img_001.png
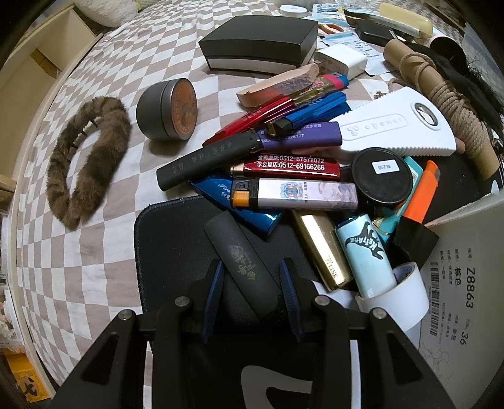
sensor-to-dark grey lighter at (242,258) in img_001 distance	4.4 in
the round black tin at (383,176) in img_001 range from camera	4.1 in
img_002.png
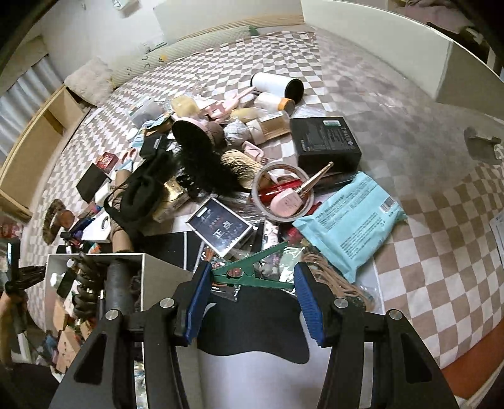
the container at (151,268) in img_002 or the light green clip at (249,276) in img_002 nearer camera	the light green clip
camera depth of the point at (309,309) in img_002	3.2 in
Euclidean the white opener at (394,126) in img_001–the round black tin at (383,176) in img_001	2.4 in
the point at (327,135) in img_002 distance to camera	10.6 in
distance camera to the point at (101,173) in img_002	15.2 in
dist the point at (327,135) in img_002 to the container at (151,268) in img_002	11.8 in
